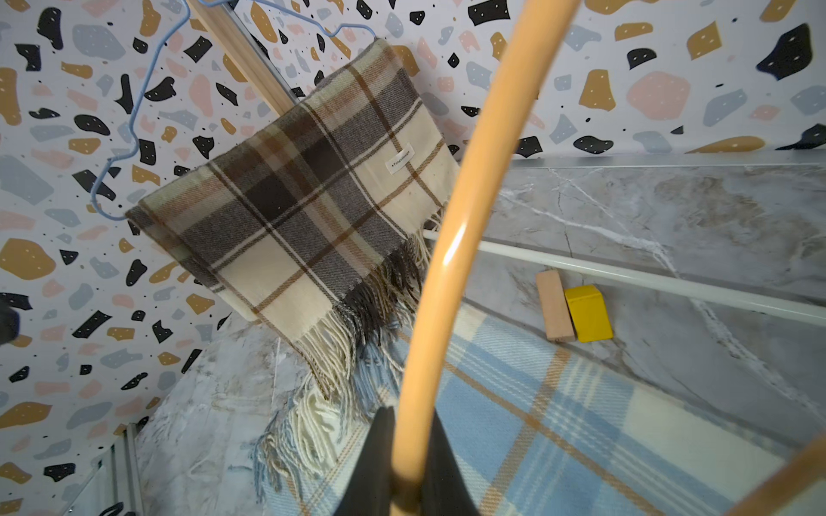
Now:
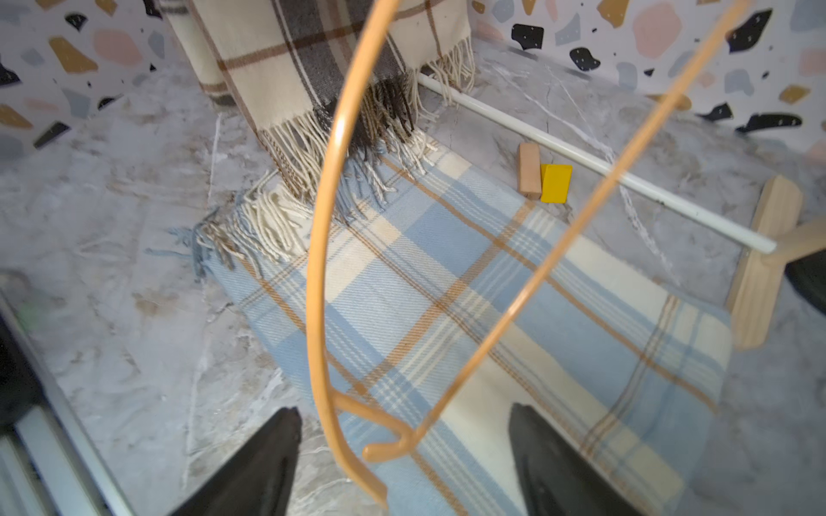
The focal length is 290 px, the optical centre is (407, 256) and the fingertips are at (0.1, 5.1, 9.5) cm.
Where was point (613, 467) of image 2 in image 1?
out of view
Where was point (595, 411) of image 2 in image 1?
out of view
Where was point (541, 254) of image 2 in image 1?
[590, 436]
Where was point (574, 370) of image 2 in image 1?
out of view
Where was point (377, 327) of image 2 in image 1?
out of view
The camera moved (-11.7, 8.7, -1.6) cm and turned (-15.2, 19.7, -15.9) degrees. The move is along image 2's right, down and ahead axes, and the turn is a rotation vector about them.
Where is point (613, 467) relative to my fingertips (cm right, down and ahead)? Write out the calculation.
Match in image 1: out of view, so can't triangulate
Depth by eye ≈ 22.7 cm
Right of the camera ≈ 16.2 cm
Down from the camera ≈ 15.4 cm
Offset = (right, down, depth) - fingertips = (16.2, 15.4, 22.7) - (0.1, 5.1, 9.5) = (16.1, 10.3, 13.2) cm
If I closed now, would that point be between the fingertips? no
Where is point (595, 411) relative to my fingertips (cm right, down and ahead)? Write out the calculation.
Match in image 1: out of view, so can't triangulate
Depth by eye ≈ 24.2 cm
Right of the camera ≈ 15.8 cm
Down from the camera ≈ 12.1 cm
Offset = (right, down, depth) - fingertips = (15.8, 12.1, 24.2) - (0.1, 5.1, 9.5) = (15.7, 7.0, 14.7) cm
If I closed now, would that point be between the fingertips? no
